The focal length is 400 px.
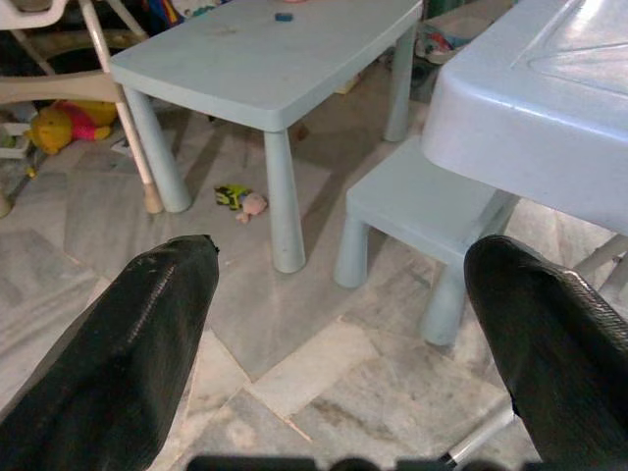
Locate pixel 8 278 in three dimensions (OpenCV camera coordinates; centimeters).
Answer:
(-78.7, 10.9, 100.8)

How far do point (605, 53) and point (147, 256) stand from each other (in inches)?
9.42

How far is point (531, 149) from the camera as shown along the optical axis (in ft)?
0.550

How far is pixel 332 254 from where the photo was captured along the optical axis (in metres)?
1.008

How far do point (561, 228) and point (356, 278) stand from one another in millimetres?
543

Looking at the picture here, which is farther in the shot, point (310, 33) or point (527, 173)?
point (310, 33)

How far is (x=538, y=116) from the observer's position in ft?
0.532

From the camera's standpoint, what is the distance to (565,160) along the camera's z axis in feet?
0.532

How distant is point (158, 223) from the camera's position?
3.657 ft

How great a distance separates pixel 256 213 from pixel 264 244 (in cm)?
11.3

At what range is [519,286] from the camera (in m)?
0.077

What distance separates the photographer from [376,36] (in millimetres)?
891

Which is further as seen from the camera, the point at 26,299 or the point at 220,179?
the point at 220,179

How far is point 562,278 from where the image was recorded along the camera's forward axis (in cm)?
7.3

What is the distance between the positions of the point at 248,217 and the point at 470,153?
3.145 ft

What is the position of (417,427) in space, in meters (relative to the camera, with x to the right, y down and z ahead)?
(0.190, 0.363, 0.748)

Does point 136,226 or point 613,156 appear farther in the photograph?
point 136,226
